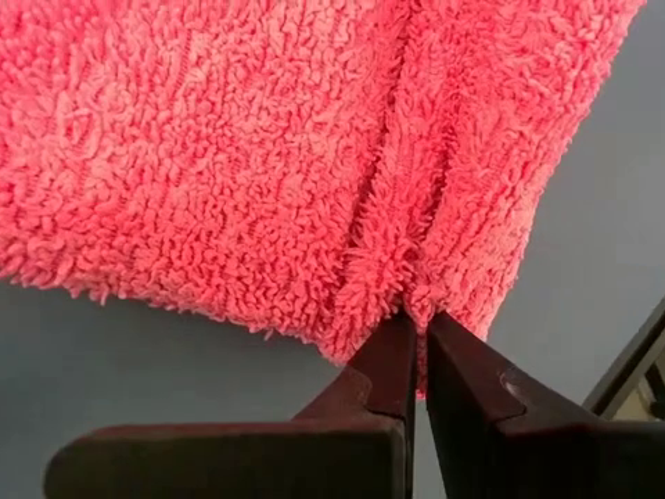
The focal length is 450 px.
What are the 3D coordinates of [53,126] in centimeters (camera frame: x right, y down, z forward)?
(-5.6, -2.5, 9.6)

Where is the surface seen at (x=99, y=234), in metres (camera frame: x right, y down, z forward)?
(-0.048, -0.003, 0.098)

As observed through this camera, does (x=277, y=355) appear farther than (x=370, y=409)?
Yes

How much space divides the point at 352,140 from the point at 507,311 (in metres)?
0.072

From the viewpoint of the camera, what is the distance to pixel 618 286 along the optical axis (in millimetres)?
158

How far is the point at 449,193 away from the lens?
0.108 metres

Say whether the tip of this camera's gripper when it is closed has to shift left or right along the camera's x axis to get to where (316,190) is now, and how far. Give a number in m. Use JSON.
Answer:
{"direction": "left", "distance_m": 0.025}

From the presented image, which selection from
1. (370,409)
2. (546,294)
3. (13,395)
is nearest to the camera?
(370,409)

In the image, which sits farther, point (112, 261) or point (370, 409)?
point (112, 261)

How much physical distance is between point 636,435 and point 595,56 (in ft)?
0.309

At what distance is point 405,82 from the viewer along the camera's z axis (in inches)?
4.49

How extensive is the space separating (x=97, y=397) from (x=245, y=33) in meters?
0.082

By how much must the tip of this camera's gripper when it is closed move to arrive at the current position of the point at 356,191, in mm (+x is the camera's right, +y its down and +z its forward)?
(-15, -35, 8)

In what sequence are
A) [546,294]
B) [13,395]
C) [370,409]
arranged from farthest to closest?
[546,294] → [13,395] → [370,409]

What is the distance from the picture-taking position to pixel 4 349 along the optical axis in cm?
8.6

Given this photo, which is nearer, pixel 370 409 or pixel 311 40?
pixel 370 409

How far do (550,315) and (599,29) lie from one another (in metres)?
0.088

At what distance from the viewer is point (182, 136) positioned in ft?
0.339

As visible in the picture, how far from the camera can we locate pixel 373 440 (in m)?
0.035

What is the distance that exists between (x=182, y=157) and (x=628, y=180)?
0.152 meters

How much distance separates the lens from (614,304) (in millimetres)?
158

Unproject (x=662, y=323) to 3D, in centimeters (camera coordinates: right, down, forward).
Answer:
(13.8, 3.1, 17.3)

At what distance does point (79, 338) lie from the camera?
0.297 ft

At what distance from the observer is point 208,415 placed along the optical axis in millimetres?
102

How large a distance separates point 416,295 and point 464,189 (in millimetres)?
29

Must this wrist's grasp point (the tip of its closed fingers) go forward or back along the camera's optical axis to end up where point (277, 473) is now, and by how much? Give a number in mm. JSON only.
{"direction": "back", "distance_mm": 71}

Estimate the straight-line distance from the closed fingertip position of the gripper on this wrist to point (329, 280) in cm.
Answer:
2.6
